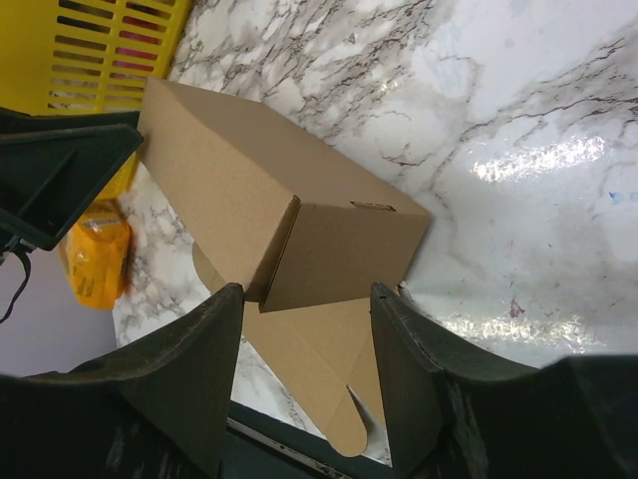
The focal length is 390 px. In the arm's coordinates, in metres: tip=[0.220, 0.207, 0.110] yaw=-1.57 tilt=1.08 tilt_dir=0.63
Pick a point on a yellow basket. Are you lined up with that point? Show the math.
Yellow basket: at (78, 57)
Where the gripper would land if lowered vertically: (441, 267)
Error right in the picture ≈ -0.313 m
Error up in the picture ≈ 0.176 m
Picture right, in the arm's axes = (cos(yaw), sin(yaw)) = (cos(-1.57), sin(-1.57)) = (0.001, -1.000)
Picture up, in the arm's axes = (-sin(yaw), cos(yaw)) = (1.000, 0.001)
Move = error right × picture right + error up × picture up = -0.313 × (0.001, -1.000) + 0.176 × (1.000, 0.001) = (0.176, 0.313) m
Target = tip + move = (0.220, 0.207) + (0.176, 0.313) = (0.396, 0.520) m
Distance to move = √(0.176² + 0.313²) = 0.359 m
Lined up (within 0.02 m)? 0.359 ≥ 0.02, so no
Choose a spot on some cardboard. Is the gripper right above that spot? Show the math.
Cardboard: at (297, 225)
Where the gripper would land if lowered vertically: (441, 267)
Error right in the picture ≈ 0.000 m
Error up in the picture ≈ 0.026 m
Picture right, in the arm's axes = (cos(yaw), sin(yaw)) = (cos(-1.57), sin(-1.57)) = (0.001, -1.000)
Picture up, in the arm's axes = (-sin(yaw), cos(yaw)) = (1.000, 0.001)
Move = error right × picture right + error up × picture up = 0.000 × (0.001, -1.000) + 0.026 × (1.000, 0.001) = (0.026, 0.000) m
Target = tip + move = (0.220, 0.207) + (0.026, 0.000) = (0.246, 0.207) m
Distance to move = √(0.026² + 0.000²) = 0.026 m
Lined up (within 0.02 m)? 0.026 ≥ 0.02, so no
